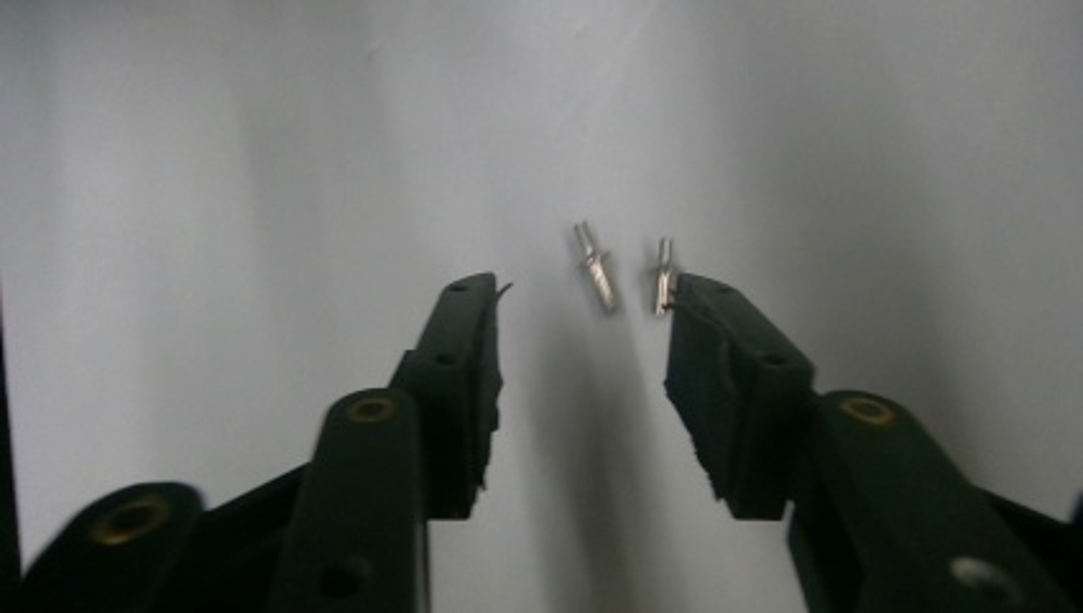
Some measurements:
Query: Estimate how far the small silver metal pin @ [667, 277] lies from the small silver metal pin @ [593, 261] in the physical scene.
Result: My estimate is 0.7 inches.
